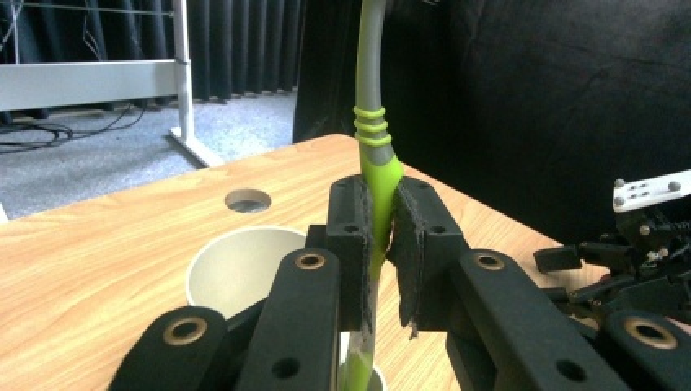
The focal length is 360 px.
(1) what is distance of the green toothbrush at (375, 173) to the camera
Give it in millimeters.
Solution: Roughly 99 millimeters
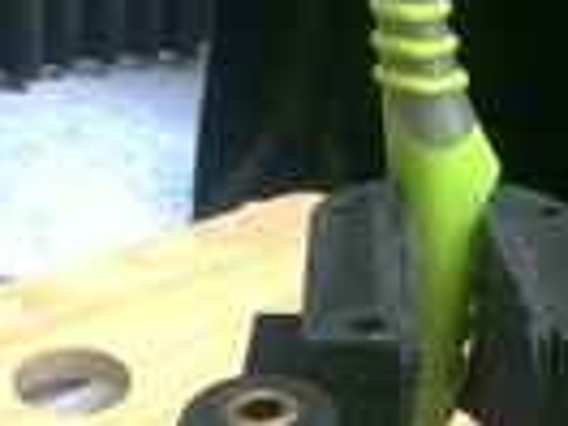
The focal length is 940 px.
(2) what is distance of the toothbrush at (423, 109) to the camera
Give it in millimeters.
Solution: Roughly 97 millimeters
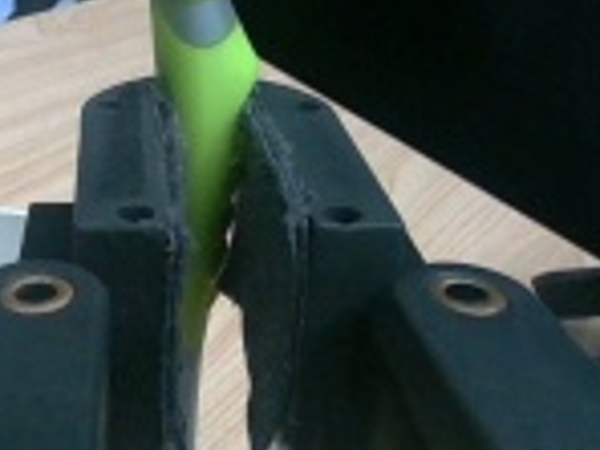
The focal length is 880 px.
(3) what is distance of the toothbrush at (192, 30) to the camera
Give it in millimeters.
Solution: Roughly 96 millimeters
